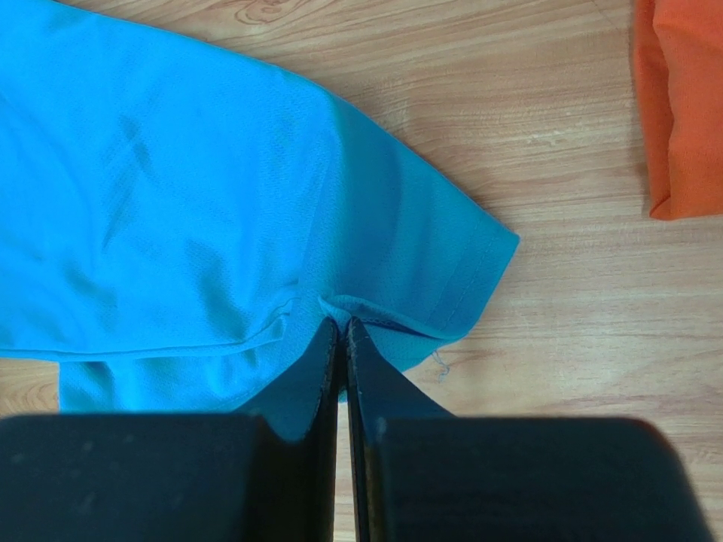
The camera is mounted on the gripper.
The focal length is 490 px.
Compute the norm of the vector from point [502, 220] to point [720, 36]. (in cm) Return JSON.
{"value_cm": 9}

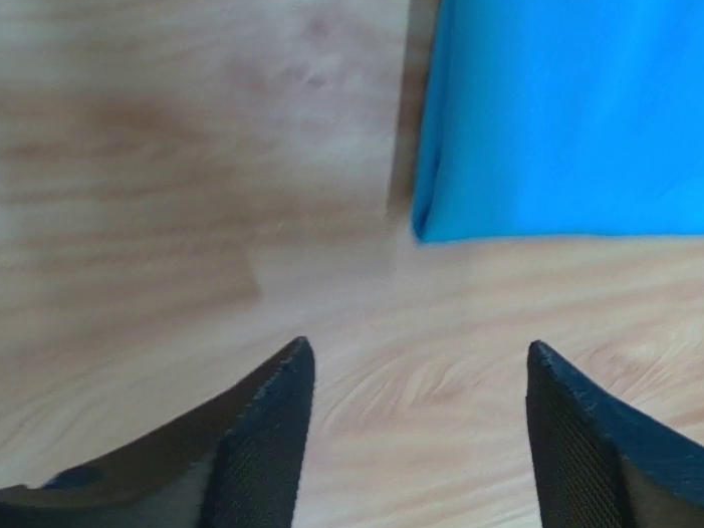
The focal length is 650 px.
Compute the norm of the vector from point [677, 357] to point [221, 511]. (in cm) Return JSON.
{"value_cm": 22}

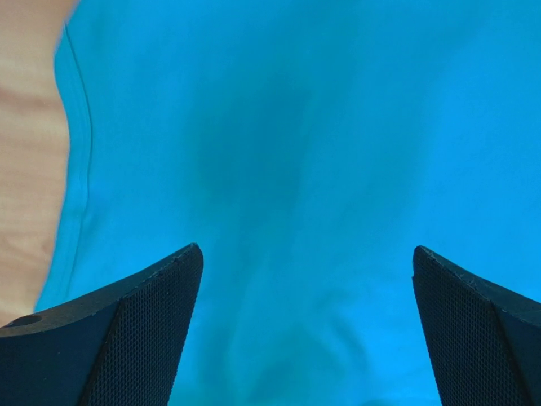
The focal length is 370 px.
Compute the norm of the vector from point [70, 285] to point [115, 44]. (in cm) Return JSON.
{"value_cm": 15}

